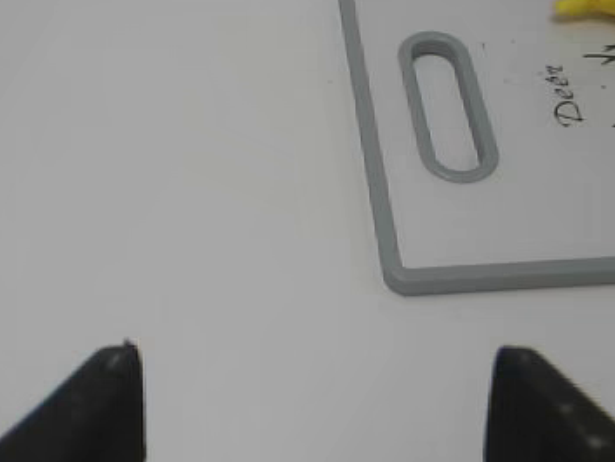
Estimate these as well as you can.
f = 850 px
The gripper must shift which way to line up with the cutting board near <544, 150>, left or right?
right
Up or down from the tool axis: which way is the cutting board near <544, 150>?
down
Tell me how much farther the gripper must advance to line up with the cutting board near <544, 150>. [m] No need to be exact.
approximately 0.32 m
